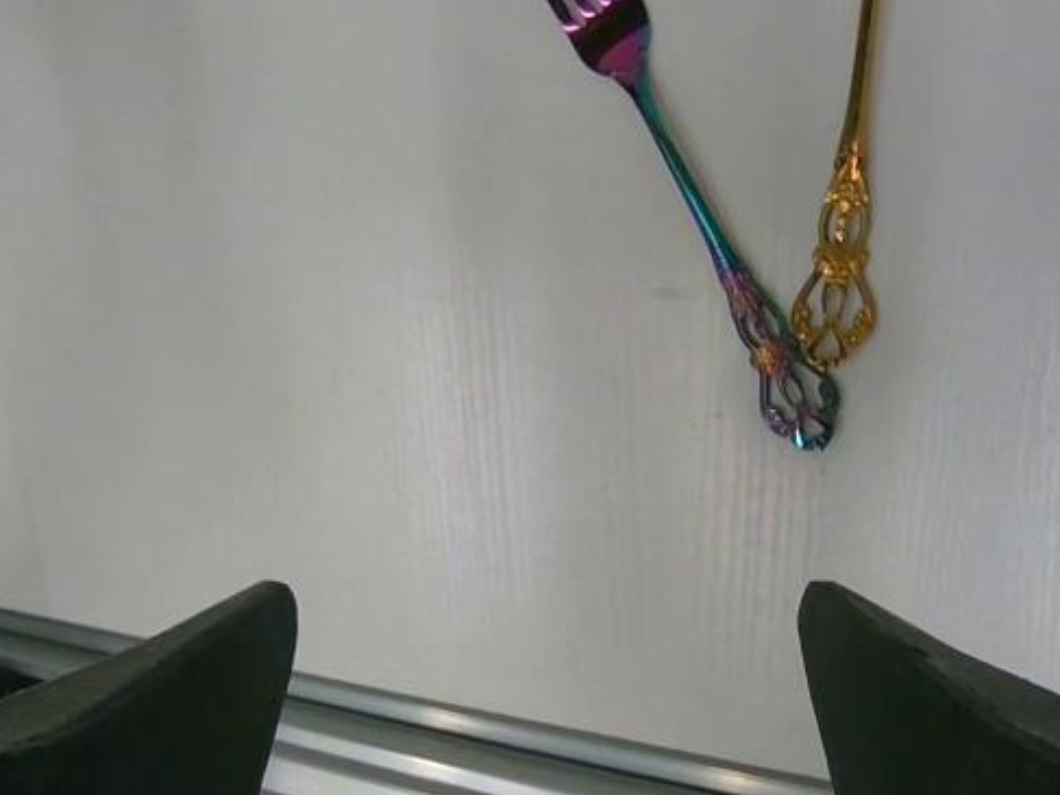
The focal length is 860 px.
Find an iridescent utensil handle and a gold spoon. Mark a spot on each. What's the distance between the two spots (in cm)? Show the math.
Iridescent utensil handle: at (799, 399), depth: about 27.8 cm
Gold spoon: at (834, 306), depth: about 26.8 cm
Offset across the image: about 3.0 cm
Depth offset = 27.8 - 26.8 = 1.0 cm
Distance = sqrt(offset across the image^2 + depth offset^2) = sqrt(3.0^2 + 1.0^2) = 3.2 cm
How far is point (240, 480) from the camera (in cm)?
38.6
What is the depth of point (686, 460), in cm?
30.0
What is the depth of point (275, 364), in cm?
36.3
